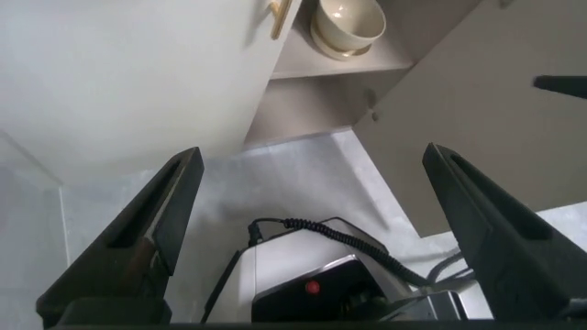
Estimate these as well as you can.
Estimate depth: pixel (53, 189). I'd estimate 67.8 cm.
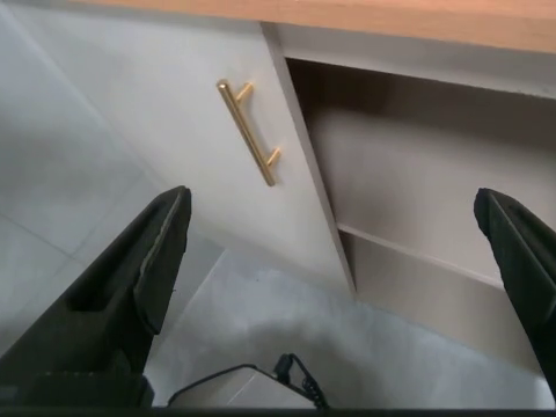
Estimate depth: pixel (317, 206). I'd estimate 49.7 cm.
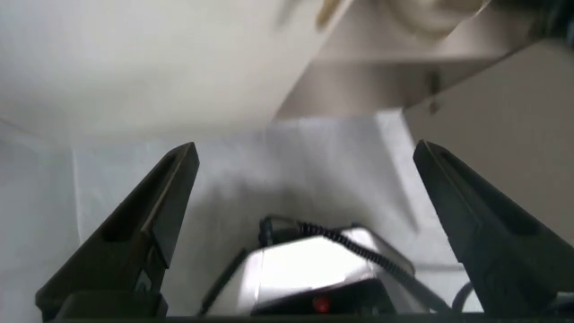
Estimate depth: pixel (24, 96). I'd estimate 32.7 cm.
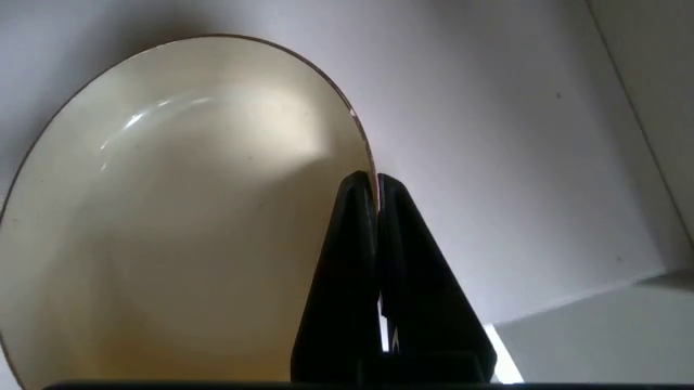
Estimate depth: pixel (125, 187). I'd estimate 17.7 cm.
